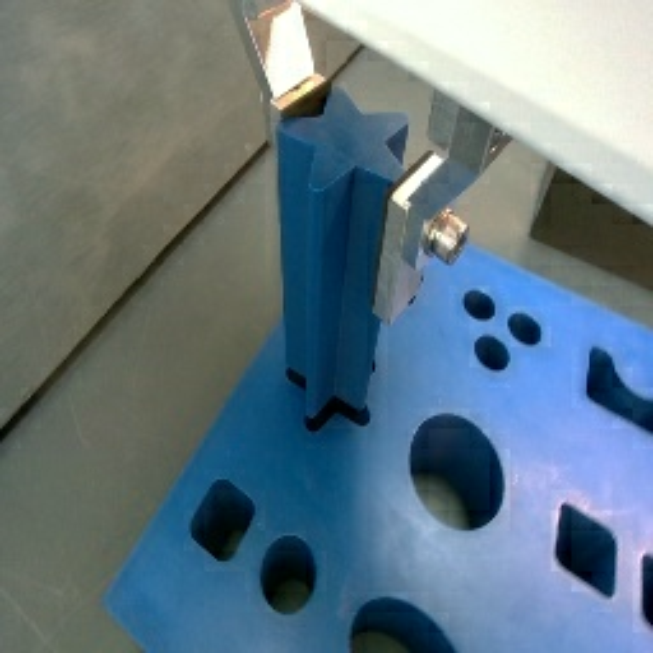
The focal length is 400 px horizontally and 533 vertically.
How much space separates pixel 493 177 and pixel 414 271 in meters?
0.31

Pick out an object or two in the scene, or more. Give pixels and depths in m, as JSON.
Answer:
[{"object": "flat blue board", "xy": [358, 503], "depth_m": 0.173}]

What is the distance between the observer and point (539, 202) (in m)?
0.33

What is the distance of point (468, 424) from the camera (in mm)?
195

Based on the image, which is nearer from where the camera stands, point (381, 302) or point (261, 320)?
point (381, 302)

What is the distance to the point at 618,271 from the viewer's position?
31.5 centimetres

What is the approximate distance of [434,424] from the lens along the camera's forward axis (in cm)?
19.8

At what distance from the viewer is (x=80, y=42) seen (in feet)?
0.93

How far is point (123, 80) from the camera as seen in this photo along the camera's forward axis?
0.30 meters

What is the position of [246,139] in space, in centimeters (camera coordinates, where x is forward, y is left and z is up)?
(38.0, 6.9, 13.6)

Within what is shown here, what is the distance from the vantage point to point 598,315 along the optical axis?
9.03 inches

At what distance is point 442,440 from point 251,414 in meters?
0.10

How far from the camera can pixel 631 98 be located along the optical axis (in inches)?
2.47

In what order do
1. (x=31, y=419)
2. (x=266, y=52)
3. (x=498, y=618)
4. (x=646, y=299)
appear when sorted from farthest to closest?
(x=646, y=299)
(x=31, y=419)
(x=498, y=618)
(x=266, y=52)

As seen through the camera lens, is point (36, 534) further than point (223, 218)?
No

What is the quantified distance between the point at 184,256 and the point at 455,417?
0.23 m

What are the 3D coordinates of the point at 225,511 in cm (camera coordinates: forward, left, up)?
(19.1, 4.5, -6.5)

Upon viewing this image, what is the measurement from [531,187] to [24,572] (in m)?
0.44
